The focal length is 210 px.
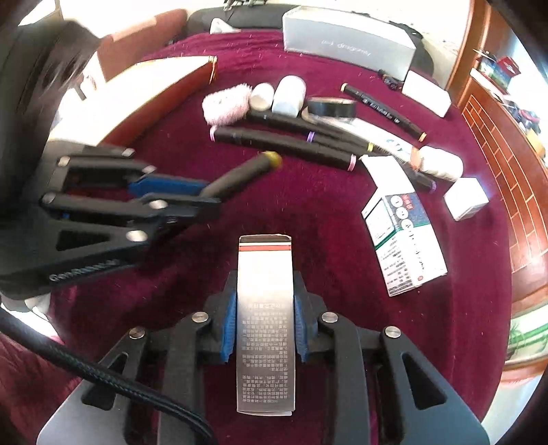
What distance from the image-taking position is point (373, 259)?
138 mm

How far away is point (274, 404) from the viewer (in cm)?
7.0

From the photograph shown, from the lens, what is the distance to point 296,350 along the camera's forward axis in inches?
3.30

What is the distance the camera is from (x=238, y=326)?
3.46 inches

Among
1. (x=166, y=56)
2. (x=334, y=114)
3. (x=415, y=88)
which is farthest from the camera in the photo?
(x=166, y=56)

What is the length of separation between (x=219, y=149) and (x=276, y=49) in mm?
382

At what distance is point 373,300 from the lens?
4.85 inches

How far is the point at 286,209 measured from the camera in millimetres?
158

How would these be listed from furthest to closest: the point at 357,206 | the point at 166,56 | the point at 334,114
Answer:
the point at 166,56 → the point at 334,114 → the point at 357,206

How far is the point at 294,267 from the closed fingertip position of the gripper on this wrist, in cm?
2.2

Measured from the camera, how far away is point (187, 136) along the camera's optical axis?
8.09 inches

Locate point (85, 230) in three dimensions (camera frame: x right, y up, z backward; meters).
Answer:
(-0.077, -0.002, -0.067)

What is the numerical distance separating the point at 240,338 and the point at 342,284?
7.8 cm

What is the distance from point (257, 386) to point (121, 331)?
0.349 feet

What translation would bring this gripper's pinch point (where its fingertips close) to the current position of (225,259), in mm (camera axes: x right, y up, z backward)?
(-27, 14, -11)

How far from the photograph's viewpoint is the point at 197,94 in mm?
254

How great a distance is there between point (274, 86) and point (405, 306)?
0.306m

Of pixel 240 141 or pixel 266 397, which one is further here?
pixel 240 141

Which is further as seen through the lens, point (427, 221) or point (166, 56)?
point (166, 56)

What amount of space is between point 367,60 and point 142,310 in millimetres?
539

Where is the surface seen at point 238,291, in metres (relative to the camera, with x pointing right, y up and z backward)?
(-0.012, -0.031, -0.096)

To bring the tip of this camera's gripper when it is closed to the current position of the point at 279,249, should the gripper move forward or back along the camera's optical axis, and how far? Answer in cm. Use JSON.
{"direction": "back", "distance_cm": 2.3}

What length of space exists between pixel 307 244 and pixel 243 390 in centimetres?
10.2

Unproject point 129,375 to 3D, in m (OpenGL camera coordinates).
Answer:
(-0.040, -0.045, -0.041)

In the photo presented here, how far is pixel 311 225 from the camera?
0.151 metres

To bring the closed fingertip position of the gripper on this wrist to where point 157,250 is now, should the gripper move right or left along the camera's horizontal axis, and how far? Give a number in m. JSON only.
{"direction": "left", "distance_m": 0.081}
